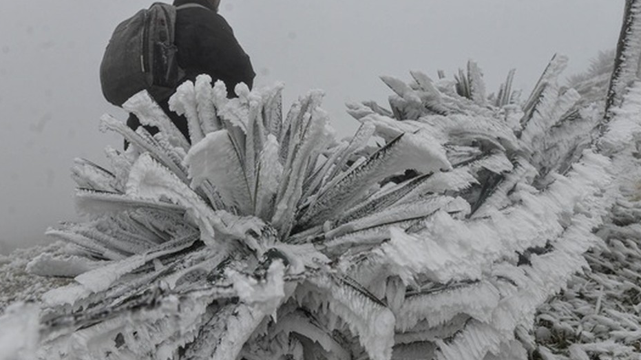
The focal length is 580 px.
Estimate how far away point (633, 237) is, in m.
1.85
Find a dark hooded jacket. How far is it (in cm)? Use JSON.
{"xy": [203, 34], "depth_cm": 221.4}
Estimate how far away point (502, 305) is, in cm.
120.8
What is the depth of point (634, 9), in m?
2.08
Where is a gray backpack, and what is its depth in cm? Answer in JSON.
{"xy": [142, 56], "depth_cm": 207.5}
